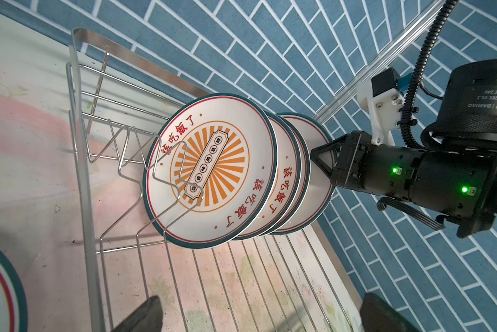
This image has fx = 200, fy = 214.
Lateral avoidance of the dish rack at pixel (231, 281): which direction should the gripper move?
right

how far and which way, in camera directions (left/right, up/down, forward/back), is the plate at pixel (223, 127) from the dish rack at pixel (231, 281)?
6 mm left, 201 mm up, 34 mm back

